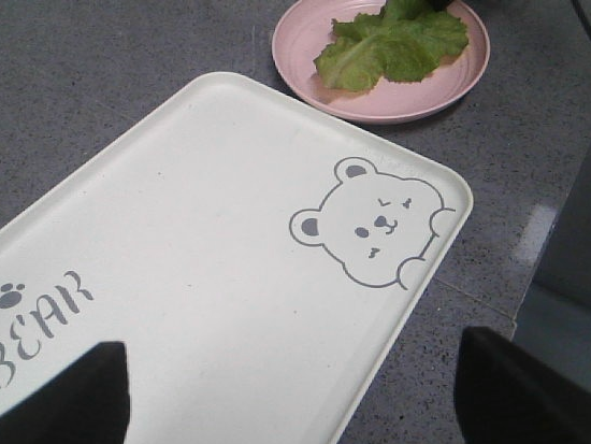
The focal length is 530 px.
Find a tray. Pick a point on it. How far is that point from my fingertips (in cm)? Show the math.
Where the fingertips would meet: at (290, 368), depth ~ 12.0 cm
Tray: at (248, 239), depth ~ 38.8 cm
Forward = object depth - fingertip depth = 38.8 - 12.0 = 26.8 cm
Right of the fingertips ~ -3.0 cm
Down from the fingertips ~ -2.8 cm
Straight-line distance = sqrt(forward**2 + right**2 + down**2) = sqrt(26.8**2 + (-3.0)**2 + (-2.8)**2) = 27.1 cm
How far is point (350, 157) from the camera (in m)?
0.444
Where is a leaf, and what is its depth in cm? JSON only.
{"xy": [399, 43], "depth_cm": 50.9}
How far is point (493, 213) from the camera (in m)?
0.416
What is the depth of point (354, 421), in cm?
31.5
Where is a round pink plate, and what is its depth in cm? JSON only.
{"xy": [303, 32], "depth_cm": 52.8}
